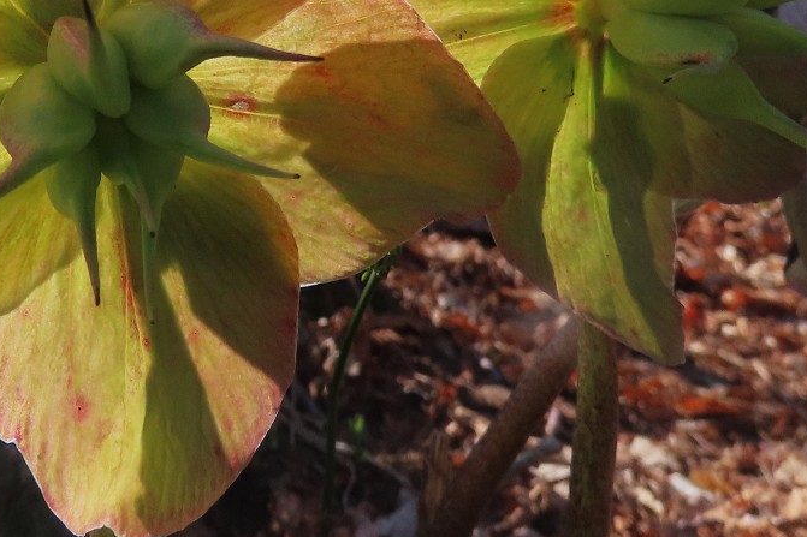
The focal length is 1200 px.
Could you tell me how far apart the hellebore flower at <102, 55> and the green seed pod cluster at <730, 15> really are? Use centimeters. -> 5.9 centimeters
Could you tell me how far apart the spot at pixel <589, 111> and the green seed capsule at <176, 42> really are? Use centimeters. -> 4.8 centimeters
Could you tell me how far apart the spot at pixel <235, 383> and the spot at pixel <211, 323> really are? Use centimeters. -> 0.6 centimeters
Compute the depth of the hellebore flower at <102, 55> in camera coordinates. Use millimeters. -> 105 millimeters
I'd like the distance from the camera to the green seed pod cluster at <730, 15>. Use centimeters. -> 11.4 centimeters
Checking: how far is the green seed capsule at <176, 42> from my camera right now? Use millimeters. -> 105 millimeters
